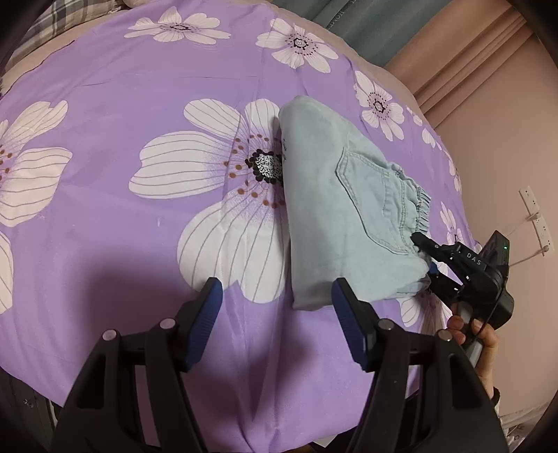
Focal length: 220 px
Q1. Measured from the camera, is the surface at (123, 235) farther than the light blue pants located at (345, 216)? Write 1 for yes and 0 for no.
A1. 0

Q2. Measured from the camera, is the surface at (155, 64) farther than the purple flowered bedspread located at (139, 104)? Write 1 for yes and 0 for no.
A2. 1

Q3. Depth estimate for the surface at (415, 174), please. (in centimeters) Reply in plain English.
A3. In camera coordinates, the surface at (415, 174) has a depth of 46.0 centimeters.

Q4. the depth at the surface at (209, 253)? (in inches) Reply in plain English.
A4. The surface at (209, 253) lies at roughly 5.2 inches from the camera.

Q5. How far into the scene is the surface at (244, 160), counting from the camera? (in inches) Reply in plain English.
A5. Along the camera's viewing axis, the surface at (244, 160) is 7.4 inches out.

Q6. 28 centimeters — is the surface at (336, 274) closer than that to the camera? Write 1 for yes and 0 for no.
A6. 1

